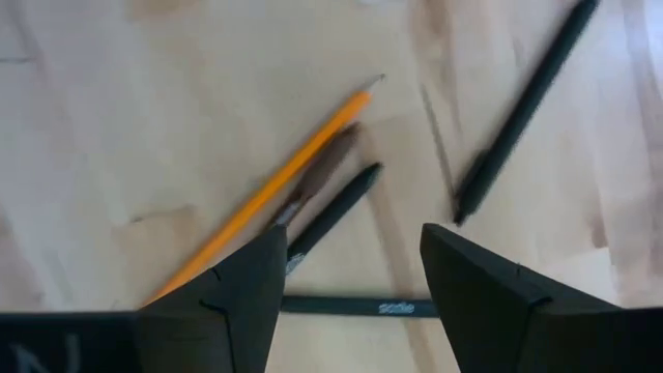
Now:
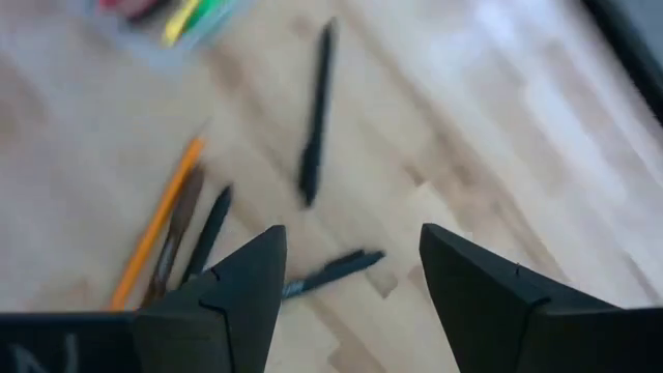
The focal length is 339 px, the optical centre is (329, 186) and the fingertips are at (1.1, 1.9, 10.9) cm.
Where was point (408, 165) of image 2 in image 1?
[594, 220]
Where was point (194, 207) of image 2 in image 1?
[331, 174]
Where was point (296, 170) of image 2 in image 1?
[461, 174]
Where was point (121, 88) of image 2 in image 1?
out of view
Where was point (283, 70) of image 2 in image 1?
[503, 33]
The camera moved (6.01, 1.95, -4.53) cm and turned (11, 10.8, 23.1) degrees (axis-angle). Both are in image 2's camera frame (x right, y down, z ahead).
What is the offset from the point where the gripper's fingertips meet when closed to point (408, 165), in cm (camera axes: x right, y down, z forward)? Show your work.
Same point in image 1: (594, 220)
Lens distortion: small
With the camera's turn undone = (594, 220) rotated by (-11, -10.8, -23.1) degrees = (511, 193)
Shift in x = 511 - 408 = 103 px
Pixels from centre = 511 - 329 = 182 px
Depth = (focal length * move right - pixels from centre * move ahead) / shift = (339 * 6.01 - 182 * (-4.53)) / 103 = (2037.39 - (-824.46)) / 103 = 2861.85 / 103 = 27.8 cm
Right of the camera = (x - centre x) * depth / focal length = (408 - 329) * 27.8 / 339 = 6.5 cm
Down from the camera = (y - centre y) * depth / focal length = (165 - 186) * 27.8 / 339 = -1.7 cm
Offset = (right, down, depth) - fingertips = (6.5, -1.7, 27.8) - (1.1, 1.9, 10.9) = (5.4, -3.6, 16.9) cm
If I closed now, would that point be between the fingertips? no
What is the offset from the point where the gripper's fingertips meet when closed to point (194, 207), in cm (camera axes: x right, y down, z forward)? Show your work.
Same point in image 1: (331, 174)
Lens distortion: small
With the camera's turn undone = (331, 174) rotated by (-11, -10.8, -23.1) degrees = (276, 252)
Shift in x = 276 - 194 = 82 px
Pixels from centre = 276 - 329 = -53 px
Depth = (focal length * move right - pixels from centre * move ahead) / shift = (339 * 6.01 - (-53) * (-4.53)) / 82 = (2037.39 - 240.09) / 82 = 1797.3 / 82 = 21.9 cm
Right of the camera = (x - centre x) * depth / focal length = (194 - 329) * 21.9 / 339 = -8.7 cm
Down from the camera = (y - centre y) * depth / focal length = (207 - 186) * 21.9 / 339 = 1.4 cm
Offset = (right, down, depth) - fingertips = (-8.7, 1.4, 21.9) - (1.1, 1.9, 10.9) = (-9.8, -0.5, 11.0) cm
If I closed now, would that point be between the fingertips? no
